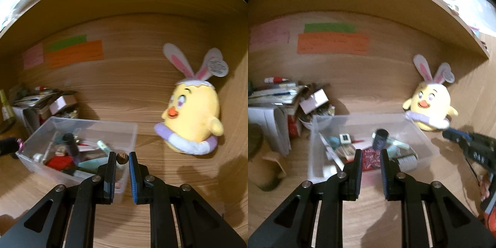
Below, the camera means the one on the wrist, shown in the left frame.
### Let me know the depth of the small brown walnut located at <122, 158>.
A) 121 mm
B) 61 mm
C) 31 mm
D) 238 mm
A) 121 mm

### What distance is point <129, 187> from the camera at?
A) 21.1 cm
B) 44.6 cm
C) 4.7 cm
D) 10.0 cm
A) 21.1 cm

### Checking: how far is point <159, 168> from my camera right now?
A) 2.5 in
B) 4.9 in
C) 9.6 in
C) 9.6 in

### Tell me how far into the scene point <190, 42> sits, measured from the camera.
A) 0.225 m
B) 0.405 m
A) 0.225 m

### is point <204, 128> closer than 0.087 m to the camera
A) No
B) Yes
A) No

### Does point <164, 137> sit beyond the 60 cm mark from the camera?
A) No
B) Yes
A) No

